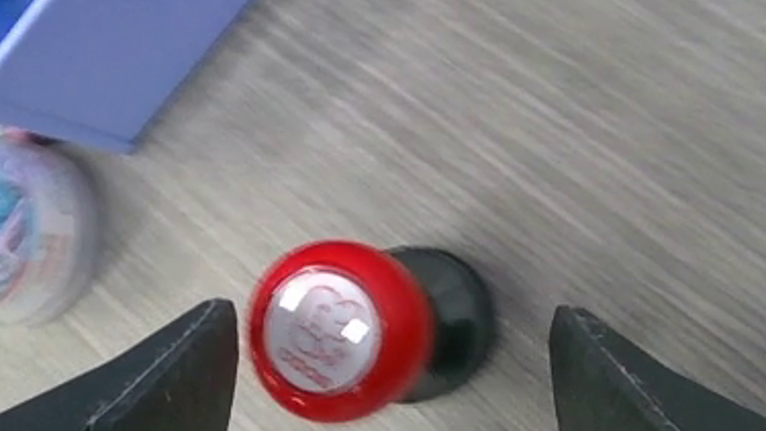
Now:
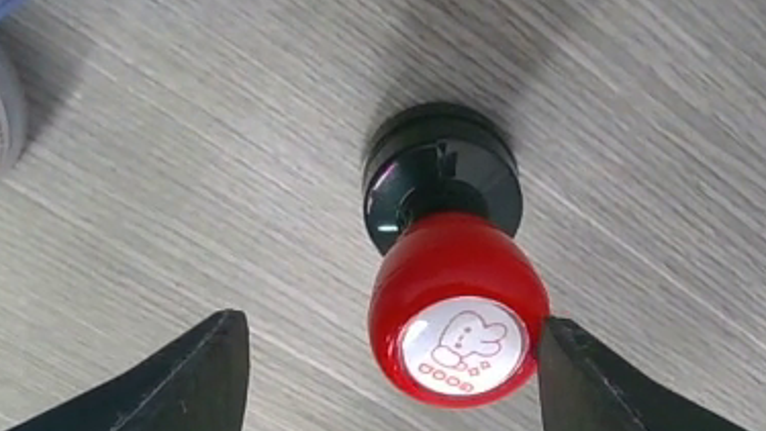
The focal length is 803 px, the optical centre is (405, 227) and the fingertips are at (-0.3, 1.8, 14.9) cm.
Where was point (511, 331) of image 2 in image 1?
[364, 311]
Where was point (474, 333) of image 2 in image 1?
[328, 312]
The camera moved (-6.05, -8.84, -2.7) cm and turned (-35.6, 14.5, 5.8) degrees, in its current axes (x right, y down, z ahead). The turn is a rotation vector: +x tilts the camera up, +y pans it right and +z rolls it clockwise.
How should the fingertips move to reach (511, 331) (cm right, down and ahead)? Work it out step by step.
In image 1: (364, 311)
Lens distortion: small
With the camera's turn undone = (364, 311) rotated by (35.6, -14.5, -5.8) degrees = (105, -224)
Shift in y = -224 - 331 = -555 px
Pixels from centre = -224 - 227 = -451 px
Depth = (focal length * move down - pixels from centre * move ahead) / shift = (803 * (-8.84) - (-451) * (-2.7)) / (-555) = (-7098.52 - 1217.7) / (-555) = -8316.22 / (-555) = 15.0 cm
Right of the camera = (x - centre x) * depth / focal length = (511 - 405) * 15.0 / 803 = 2.0 cm
Down from the camera = (y - centre y) * depth / focal length = (331 - 227) * 15.0 / 803 = 1.9 cm
From the fingertips = (right, down, depth) - fingertips = (2.0, 1.9, 15.0) - (-0.3, 1.8, 14.9) = (2.3, 0.1, 0.1) cm
Would closing now pinch that exact spot? maybe
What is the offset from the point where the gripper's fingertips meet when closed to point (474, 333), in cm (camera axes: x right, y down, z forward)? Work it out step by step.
In image 1: (328, 312)
Lens distortion: small
With the camera's turn undone = (328, 312) rotated by (35.6, -14.5, -5.8) degrees = (60, -221)
Shift in y = -221 - 333 = -554 px
Pixels from centre = -221 - 227 = -448 px
Depth = (focal length * move down - pixels from centre * move ahead) / shift = (803 * (-8.84) - (-448) * (-2.7)) / (-554) = (-7098.52 - 1209.6) / (-554) = -8308.12 / (-554) = 15.0 cm
Right of the camera = (x - centre x) * depth / focal length = (474 - 405) * 15.0 / 803 = 1.3 cm
Down from the camera = (y - centre y) * depth / focal length = (333 - 227) * 15.0 / 803 = 2.0 cm
From the fingertips = (right, down, depth) - fingertips = (1.3, 2.0, 15.0) - (-0.3, 1.8, 14.9) = (1.6, 0.2, 0.1) cm
Would closing now pinch that exact spot? yes
